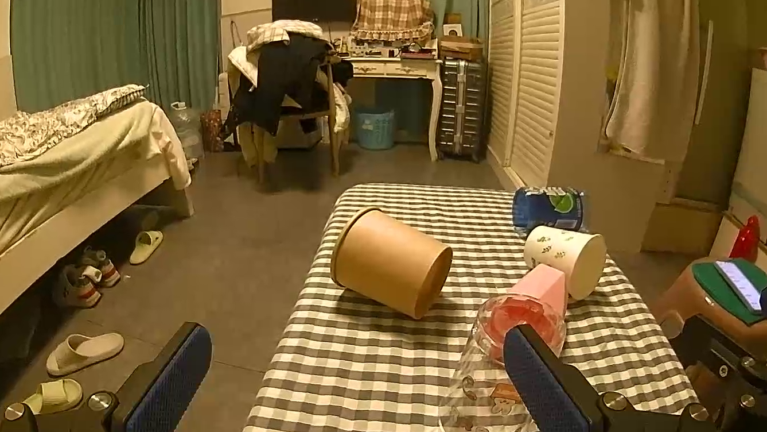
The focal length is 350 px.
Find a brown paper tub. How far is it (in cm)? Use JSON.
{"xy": [391, 263], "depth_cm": 29.1}
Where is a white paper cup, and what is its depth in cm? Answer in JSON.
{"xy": [576, 253], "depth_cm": 29.3}
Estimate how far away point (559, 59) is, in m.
1.027
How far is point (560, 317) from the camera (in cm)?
22.7
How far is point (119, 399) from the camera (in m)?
0.063
